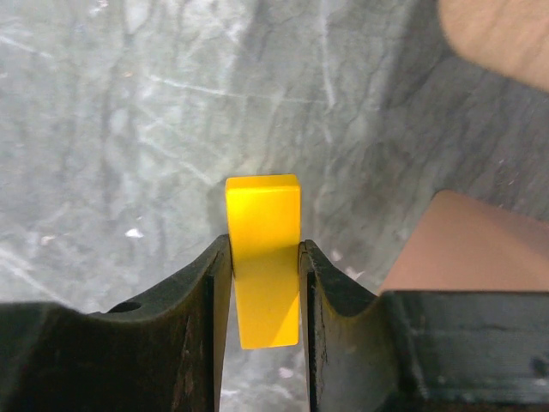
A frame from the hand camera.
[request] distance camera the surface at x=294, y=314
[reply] Approximately 15.9 centimeters.
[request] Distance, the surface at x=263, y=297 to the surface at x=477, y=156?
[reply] About 11.6 centimeters apart.
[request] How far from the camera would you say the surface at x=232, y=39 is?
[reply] Depth: 11.8 centimeters.
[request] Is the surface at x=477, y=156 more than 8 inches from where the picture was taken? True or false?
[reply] False
